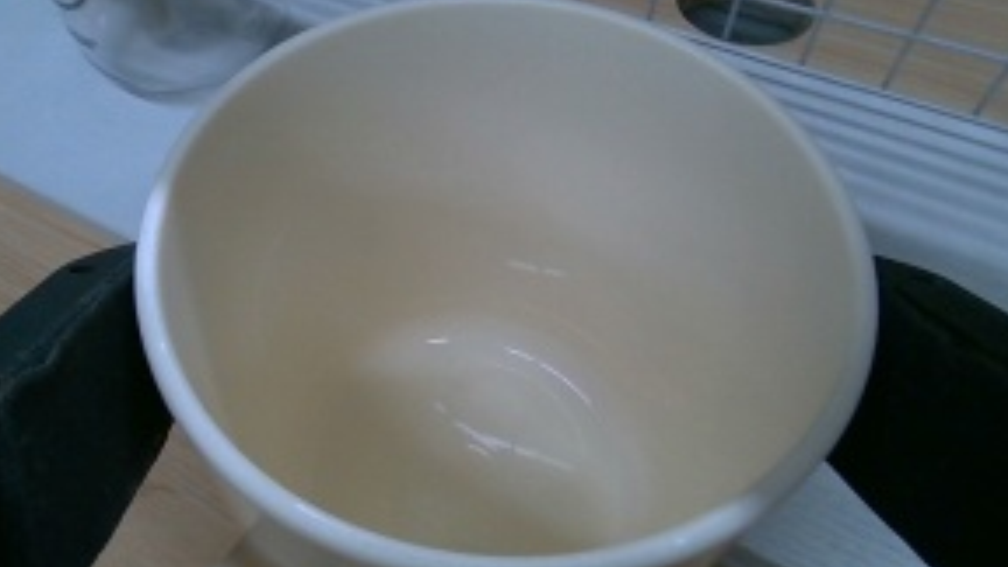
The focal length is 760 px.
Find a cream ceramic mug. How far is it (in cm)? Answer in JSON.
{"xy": [505, 278], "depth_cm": 14.9}
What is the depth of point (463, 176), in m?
0.134
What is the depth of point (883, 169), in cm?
21.0
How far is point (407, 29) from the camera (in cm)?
11.1
